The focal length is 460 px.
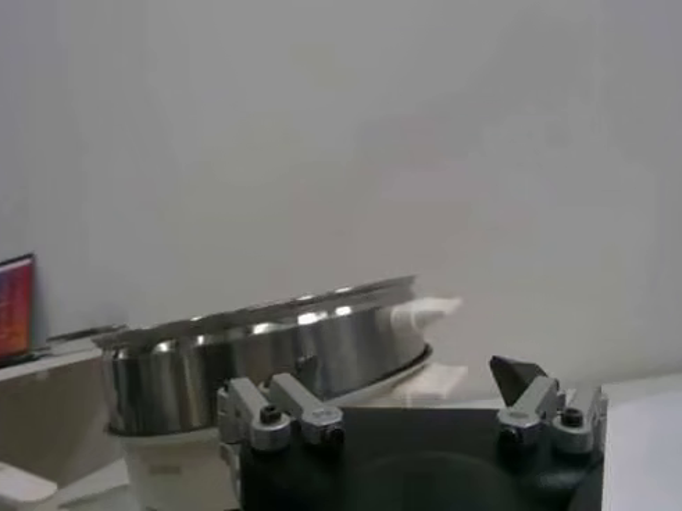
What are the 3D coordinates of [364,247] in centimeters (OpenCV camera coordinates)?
(4.4, -1.3, 81.3)

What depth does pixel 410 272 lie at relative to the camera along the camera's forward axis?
2.555 feet

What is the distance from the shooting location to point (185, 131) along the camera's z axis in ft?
3.209

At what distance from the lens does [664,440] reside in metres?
0.416

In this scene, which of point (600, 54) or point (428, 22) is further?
point (428, 22)

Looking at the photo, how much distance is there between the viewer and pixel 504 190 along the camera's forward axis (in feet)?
2.356

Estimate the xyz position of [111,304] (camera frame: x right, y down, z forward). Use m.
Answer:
(-0.504, 0.109, 1.055)

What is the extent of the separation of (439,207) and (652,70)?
0.378 meters

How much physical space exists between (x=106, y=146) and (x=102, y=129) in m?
0.040

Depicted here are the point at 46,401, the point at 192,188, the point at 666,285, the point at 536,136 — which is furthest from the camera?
the point at 46,401

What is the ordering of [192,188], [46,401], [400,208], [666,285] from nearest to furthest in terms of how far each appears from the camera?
[666,285] → [400,208] → [192,188] → [46,401]

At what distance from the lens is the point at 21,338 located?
3.654 ft

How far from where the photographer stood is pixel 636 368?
2.053 feet

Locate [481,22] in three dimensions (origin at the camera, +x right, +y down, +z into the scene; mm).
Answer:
(233, -385, 732)

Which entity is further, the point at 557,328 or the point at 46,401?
the point at 46,401

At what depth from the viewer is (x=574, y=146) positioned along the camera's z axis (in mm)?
677

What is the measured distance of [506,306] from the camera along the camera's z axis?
0.713 meters

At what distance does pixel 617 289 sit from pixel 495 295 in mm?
182

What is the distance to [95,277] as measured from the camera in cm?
107.8

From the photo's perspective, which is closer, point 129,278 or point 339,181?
point 339,181

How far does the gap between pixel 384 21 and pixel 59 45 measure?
0.805 m

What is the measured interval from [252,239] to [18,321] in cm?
64.4

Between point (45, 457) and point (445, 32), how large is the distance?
1.272 meters
